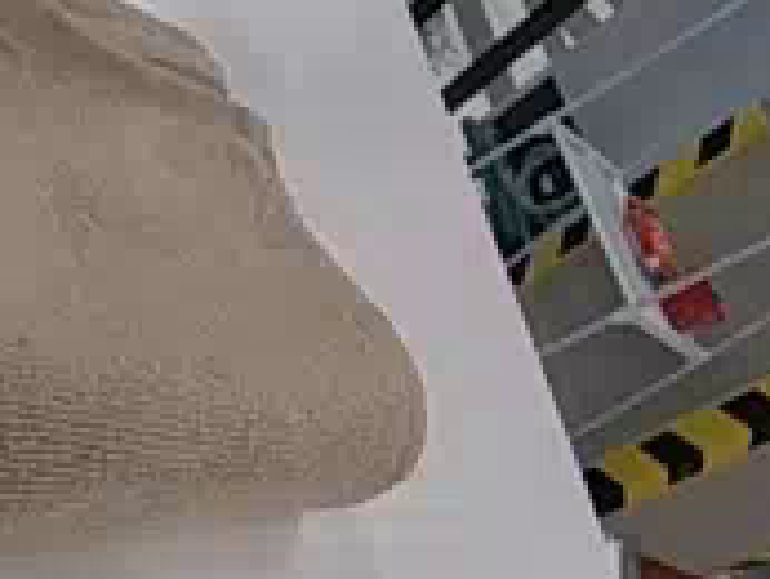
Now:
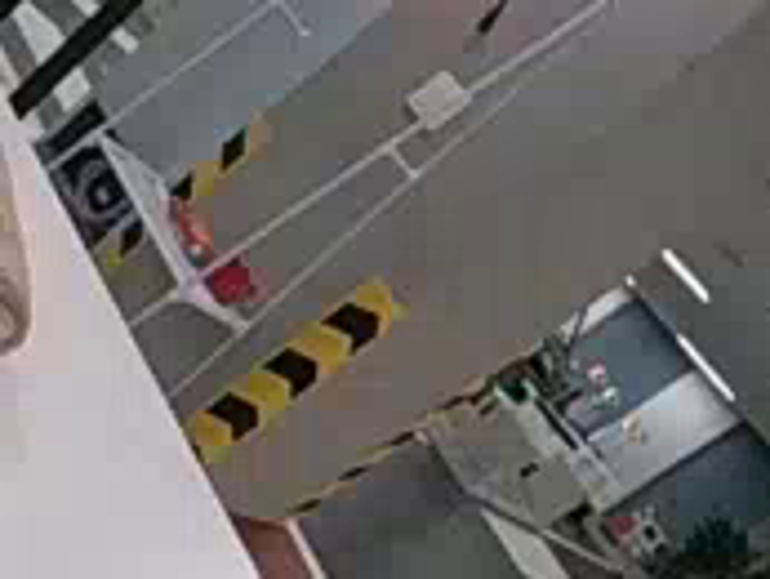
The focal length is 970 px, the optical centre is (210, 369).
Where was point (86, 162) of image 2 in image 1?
[534, 148]
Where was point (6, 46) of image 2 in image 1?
[461, 18]
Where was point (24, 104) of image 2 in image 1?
[472, 84]
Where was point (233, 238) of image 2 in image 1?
[704, 256]
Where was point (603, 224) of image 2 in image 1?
out of view
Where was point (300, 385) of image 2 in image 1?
[765, 434]
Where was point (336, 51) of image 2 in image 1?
out of view
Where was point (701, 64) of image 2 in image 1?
out of view
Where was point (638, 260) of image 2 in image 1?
out of view
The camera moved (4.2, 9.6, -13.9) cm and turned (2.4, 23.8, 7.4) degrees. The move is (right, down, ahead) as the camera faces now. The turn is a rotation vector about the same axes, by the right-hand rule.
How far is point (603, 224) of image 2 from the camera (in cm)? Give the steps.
In image 1: out of view, so can't triangulate
Depth ≈ 244.9 cm
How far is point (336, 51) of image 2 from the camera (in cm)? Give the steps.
In image 1: out of view, so can't triangulate
Depth ≈ 254.2 cm
